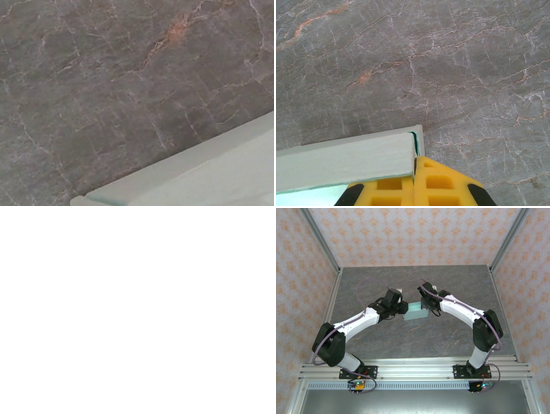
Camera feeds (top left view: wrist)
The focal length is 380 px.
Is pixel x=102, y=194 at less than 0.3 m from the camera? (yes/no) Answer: Yes
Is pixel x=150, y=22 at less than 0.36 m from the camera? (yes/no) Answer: Yes
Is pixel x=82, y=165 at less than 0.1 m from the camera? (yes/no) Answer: No
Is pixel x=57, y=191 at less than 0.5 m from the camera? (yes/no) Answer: Yes
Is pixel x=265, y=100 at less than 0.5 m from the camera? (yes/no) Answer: Yes
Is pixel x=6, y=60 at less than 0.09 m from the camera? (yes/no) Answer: No
